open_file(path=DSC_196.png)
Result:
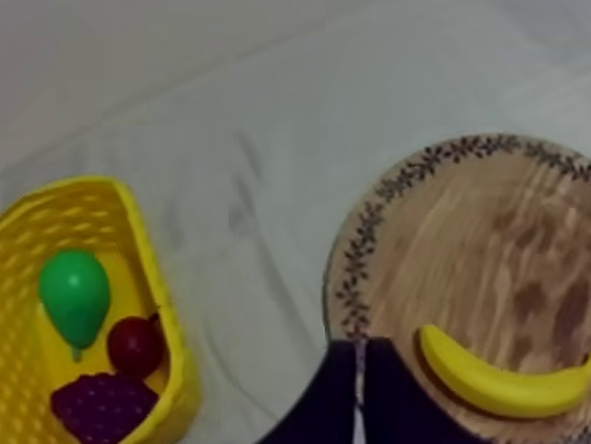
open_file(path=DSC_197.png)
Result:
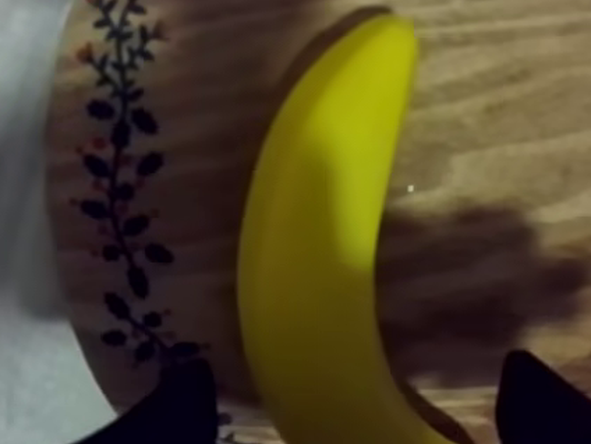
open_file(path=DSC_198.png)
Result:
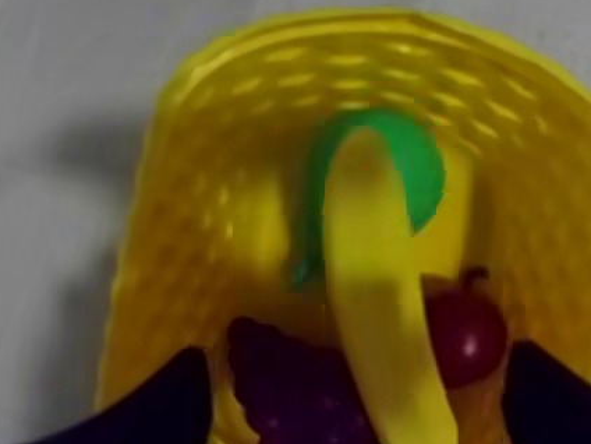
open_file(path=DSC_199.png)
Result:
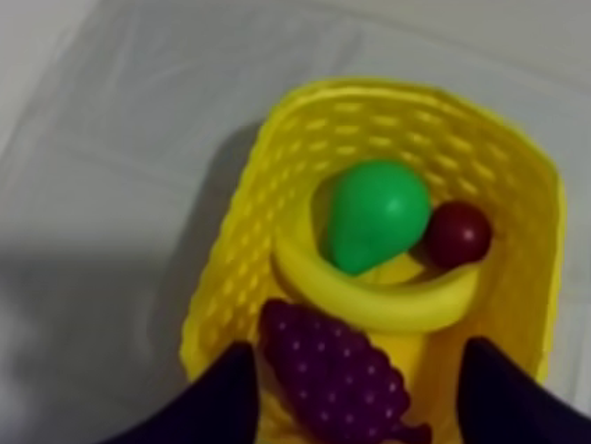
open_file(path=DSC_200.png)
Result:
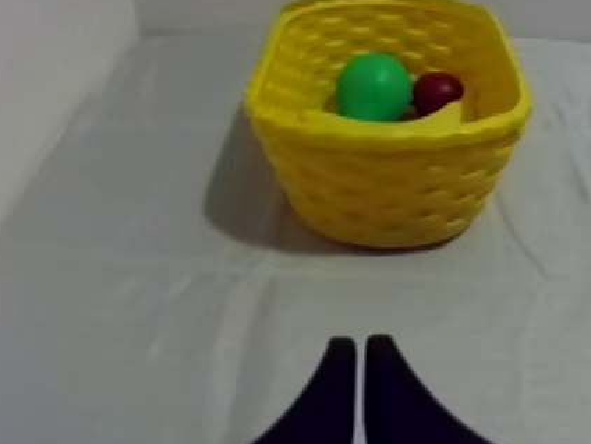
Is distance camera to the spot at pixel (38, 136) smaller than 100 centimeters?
Yes.
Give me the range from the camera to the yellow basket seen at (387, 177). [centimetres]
32.0 centimeters.
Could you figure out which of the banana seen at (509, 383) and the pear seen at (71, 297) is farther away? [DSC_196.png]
The pear.
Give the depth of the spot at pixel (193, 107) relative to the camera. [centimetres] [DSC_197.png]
13.4 centimeters.
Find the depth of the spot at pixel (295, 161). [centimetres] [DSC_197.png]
11.5 centimeters.
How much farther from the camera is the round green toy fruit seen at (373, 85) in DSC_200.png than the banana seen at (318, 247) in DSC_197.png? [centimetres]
32.9 centimeters.
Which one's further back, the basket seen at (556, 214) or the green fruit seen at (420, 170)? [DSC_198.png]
The green fruit.
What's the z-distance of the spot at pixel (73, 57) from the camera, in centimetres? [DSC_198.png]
35.3 centimeters.
